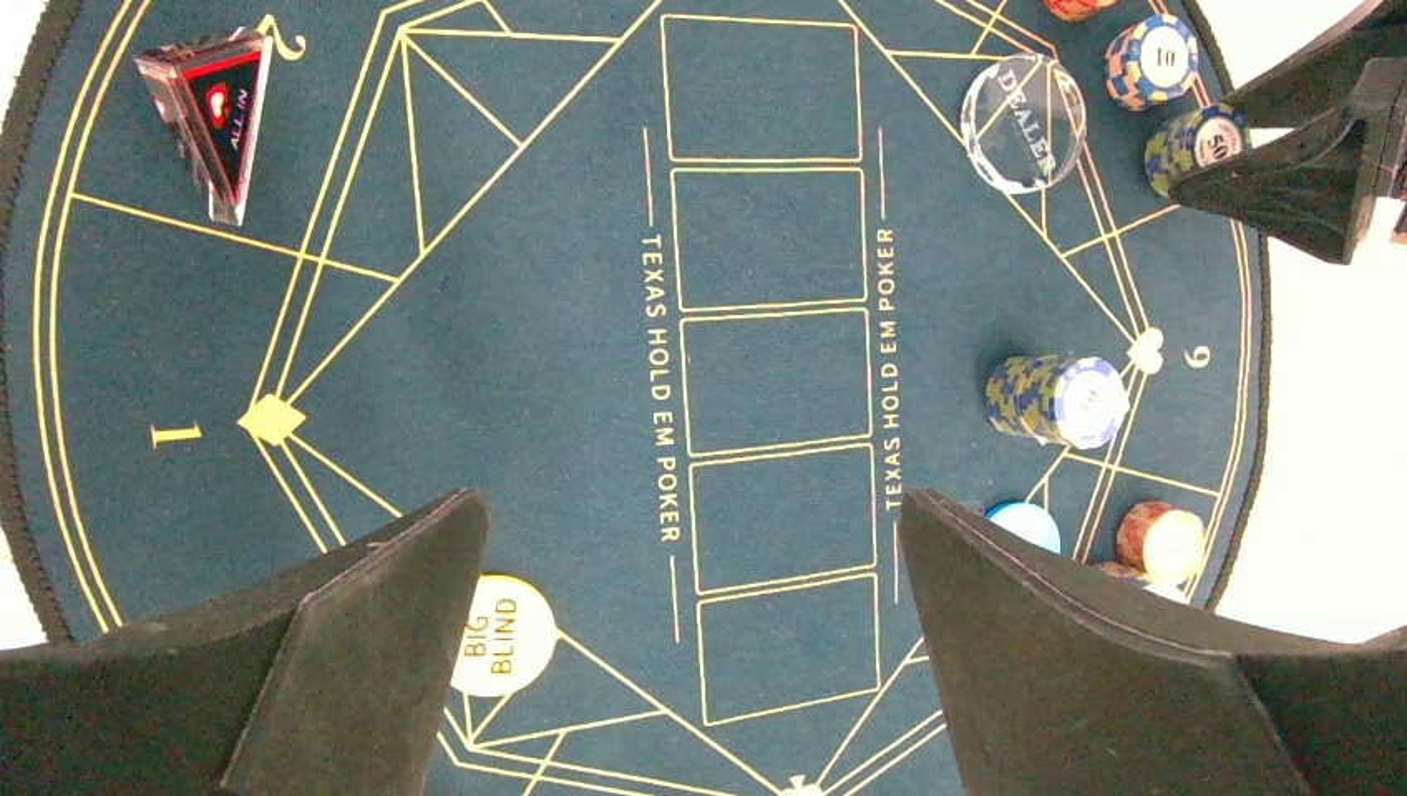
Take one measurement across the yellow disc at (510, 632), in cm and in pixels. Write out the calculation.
Actual size ≈ 4.9 cm
Endpoints: (493, 696), (524, 582)
Size in pixels = √((524 − 493)² + (696 − 582)²) = 118 px
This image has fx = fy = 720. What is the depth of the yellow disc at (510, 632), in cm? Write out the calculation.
Distance from the camera = focal length × actual size ÷ size in pixels = 720 × 4.9 ÷ 118 = 29.9 cm
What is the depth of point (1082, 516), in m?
0.37
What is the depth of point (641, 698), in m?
0.32
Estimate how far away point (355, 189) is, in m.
0.27
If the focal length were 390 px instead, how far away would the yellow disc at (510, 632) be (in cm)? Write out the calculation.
Distance from the camera = focal length × actual size ÷ size in pixels = 390 × 4.9 ÷ 118 = 16.2 cm
